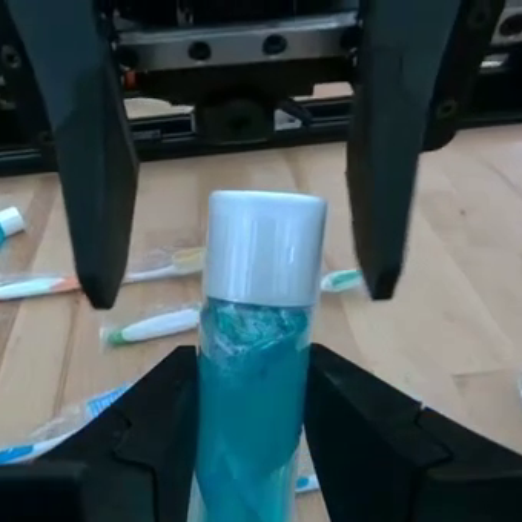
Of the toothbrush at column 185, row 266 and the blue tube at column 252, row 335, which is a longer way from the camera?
toothbrush
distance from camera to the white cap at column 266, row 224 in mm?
88
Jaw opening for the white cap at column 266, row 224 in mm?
21
